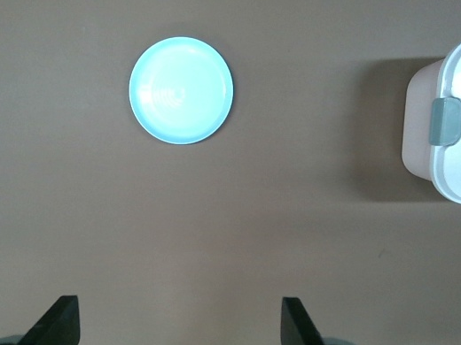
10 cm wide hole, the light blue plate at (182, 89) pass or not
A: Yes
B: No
B: No

